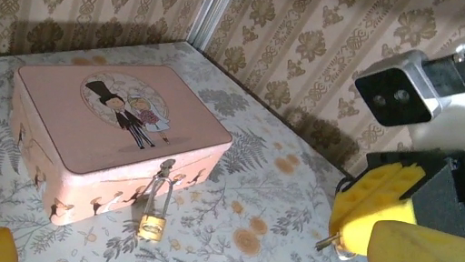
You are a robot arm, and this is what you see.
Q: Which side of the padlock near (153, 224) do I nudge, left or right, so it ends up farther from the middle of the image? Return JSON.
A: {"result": "right"}
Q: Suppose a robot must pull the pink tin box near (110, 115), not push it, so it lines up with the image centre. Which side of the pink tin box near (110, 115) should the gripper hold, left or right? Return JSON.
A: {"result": "right"}
